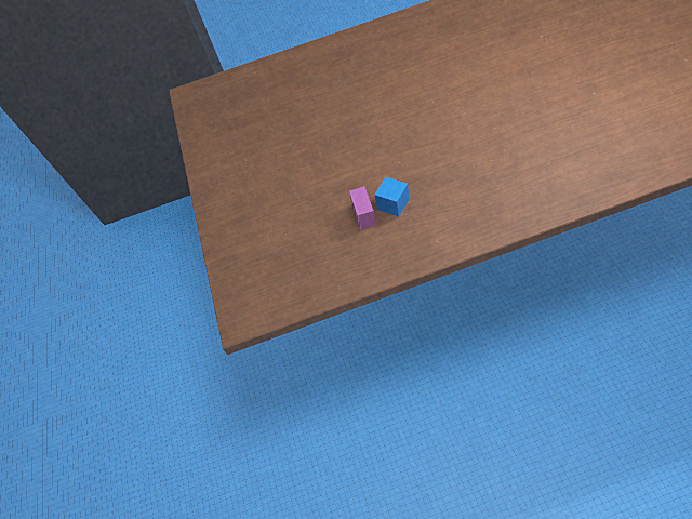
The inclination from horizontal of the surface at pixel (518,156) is 0°.
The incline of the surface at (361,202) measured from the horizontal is 0°.
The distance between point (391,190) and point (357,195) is 7.2 centimetres.
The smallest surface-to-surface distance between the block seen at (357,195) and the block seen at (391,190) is 1.3 centimetres.
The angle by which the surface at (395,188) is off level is 0°.
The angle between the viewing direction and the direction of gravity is 34°.
